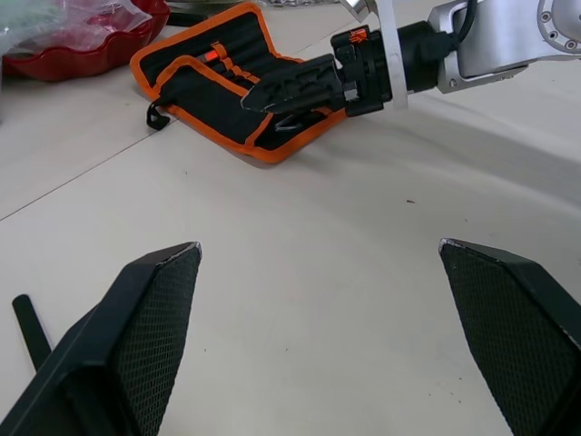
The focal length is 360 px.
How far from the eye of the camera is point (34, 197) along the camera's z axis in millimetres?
279

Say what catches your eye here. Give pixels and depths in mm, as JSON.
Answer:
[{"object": "roll", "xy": [226, 85], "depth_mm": 363}]

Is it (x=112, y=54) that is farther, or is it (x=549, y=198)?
(x=112, y=54)

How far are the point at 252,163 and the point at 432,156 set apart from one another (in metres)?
0.16

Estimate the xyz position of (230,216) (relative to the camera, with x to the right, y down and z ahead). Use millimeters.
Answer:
(-45, 0, 263)

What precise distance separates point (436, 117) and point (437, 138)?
3.5 centimetres

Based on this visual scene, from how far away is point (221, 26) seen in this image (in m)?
0.39

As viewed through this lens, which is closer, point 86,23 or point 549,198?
point 549,198

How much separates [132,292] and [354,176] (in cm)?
24.7

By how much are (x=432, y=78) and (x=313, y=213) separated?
0.430ft

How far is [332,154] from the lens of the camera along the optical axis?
1.026 ft

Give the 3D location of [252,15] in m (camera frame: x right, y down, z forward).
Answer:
(-0.044, -0.230, 0.407)

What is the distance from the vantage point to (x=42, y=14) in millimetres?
364

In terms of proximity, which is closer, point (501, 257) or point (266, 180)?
point (501, 257)

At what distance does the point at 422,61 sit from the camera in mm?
246

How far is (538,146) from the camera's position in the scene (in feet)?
1.05

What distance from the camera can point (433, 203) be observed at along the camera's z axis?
273 millimetres

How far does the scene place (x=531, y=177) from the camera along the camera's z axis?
0.29 meters
